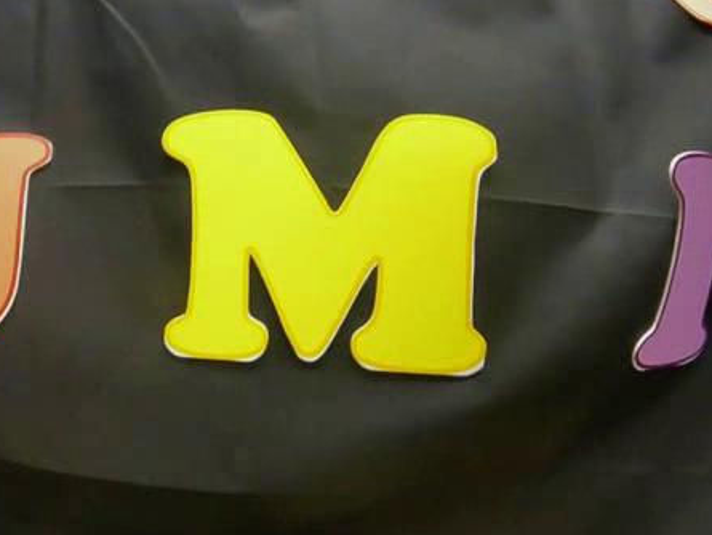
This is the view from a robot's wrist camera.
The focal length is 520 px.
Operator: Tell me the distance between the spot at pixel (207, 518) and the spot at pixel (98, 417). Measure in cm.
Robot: 16.8 cm or so.
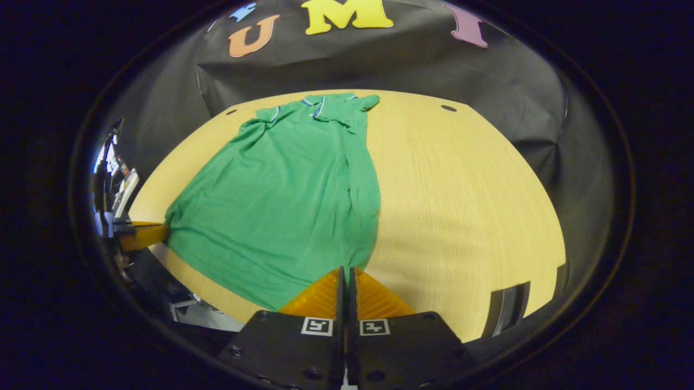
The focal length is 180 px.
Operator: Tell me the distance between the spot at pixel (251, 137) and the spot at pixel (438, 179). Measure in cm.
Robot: 36.5 cm or so.
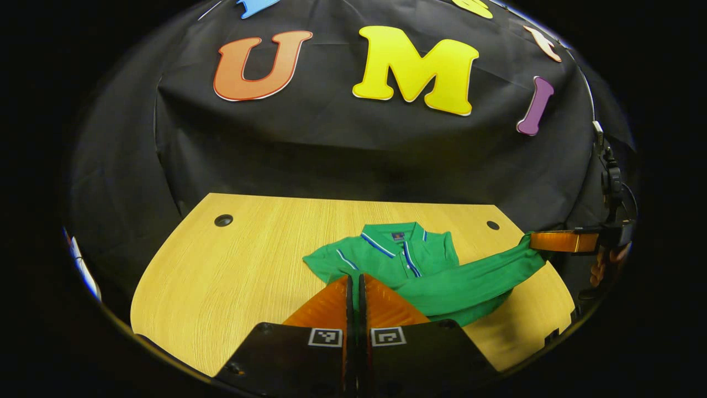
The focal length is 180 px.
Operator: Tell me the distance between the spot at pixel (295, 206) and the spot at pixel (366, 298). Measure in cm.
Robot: 40.3 cm or so.
